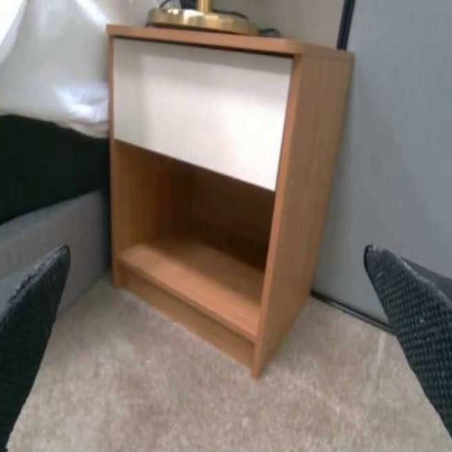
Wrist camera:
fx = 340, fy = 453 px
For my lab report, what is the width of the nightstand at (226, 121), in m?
0.469 m.
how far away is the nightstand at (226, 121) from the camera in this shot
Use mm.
541 mm.
